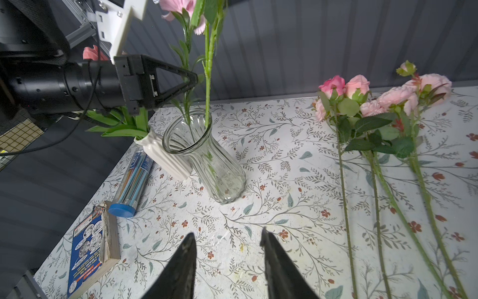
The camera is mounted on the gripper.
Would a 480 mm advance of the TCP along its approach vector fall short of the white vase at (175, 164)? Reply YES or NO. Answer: NO
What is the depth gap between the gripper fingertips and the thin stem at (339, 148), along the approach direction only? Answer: 25 cm
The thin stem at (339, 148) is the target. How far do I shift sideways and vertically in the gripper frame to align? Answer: 23 cm to the right; 7 cm down
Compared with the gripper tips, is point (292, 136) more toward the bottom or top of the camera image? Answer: top
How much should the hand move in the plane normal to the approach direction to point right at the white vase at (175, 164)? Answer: 16 cm to the left; 16 cm down
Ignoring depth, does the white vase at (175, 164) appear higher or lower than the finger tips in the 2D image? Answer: higher
